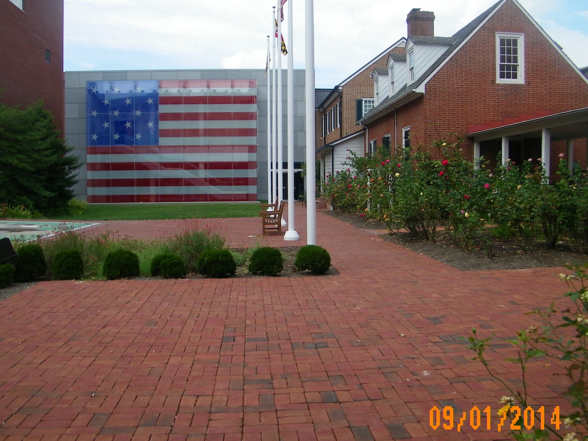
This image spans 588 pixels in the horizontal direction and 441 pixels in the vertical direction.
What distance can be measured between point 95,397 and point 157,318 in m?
2.18

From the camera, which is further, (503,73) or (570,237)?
(503,73)

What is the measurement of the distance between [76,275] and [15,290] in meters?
0.99

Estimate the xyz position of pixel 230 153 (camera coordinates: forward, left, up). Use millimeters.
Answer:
(41421, 4831, 5155)

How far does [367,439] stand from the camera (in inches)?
135

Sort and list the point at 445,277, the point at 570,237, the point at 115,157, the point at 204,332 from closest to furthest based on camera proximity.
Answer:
1. the point at 204,332
2. the point at 445,277
3. the point at 570,237
4. the point at 115,157

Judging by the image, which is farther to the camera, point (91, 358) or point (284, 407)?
point (91, 358)

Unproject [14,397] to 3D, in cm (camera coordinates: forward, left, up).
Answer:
(407, 211, -134)

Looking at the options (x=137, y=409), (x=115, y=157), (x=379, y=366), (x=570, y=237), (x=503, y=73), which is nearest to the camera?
(x=137, y=409)

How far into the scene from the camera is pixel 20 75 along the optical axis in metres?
31.0

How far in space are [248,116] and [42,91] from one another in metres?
14.6

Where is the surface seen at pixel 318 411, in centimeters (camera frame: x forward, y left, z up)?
(385, -17, -135)

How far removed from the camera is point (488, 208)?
10085mm

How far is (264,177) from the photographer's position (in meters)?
44.4

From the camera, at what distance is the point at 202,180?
136ft

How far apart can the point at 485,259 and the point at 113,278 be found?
628 cm

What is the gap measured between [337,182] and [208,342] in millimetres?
18598

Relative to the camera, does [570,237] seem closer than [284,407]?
No

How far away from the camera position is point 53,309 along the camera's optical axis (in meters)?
6.68

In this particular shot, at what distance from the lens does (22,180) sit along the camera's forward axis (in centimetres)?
2625

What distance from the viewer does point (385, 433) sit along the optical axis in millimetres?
3512

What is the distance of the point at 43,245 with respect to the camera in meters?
9.70

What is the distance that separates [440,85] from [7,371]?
53.9 ft
